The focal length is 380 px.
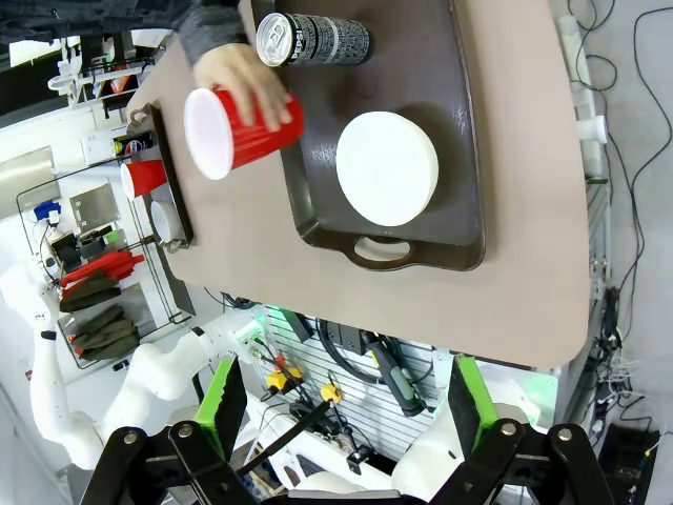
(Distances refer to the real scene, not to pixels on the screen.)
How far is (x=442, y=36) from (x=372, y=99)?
110 mm

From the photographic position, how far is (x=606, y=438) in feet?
3.660

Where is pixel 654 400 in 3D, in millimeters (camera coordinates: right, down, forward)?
(1167, 521, 1010)

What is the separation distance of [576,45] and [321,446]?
1432 millimetres

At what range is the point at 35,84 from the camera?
122.05 inches

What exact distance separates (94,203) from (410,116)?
4599 mm

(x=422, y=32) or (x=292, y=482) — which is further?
(x=292, y=482)

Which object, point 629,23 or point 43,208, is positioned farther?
point 43,208

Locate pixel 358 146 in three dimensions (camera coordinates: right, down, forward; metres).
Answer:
(0.016, -0.112, 0.364)

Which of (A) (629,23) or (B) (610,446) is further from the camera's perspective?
(B) (610,446)

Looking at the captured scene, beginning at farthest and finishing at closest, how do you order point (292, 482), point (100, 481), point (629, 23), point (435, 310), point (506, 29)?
point (292, 482)
point (629, 23)
point (435, 310)
point (506, 29)
point (100, 481)

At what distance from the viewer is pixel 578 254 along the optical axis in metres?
0.296

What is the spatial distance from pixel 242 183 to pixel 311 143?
22.1 cm

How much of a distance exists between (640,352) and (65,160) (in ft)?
16.883

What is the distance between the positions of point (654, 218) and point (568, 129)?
0.988 m

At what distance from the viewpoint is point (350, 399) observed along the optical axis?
968 millimetres

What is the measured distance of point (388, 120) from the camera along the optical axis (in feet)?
1.079

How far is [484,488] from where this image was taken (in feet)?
0.233

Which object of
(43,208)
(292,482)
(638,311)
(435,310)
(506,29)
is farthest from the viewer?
(43,208)

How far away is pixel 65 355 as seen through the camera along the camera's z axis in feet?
11.980

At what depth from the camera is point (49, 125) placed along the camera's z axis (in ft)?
10.924

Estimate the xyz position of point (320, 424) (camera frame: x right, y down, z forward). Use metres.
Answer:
(-0.066, 0.507, 1.108)

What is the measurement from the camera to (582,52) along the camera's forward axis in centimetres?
86.1
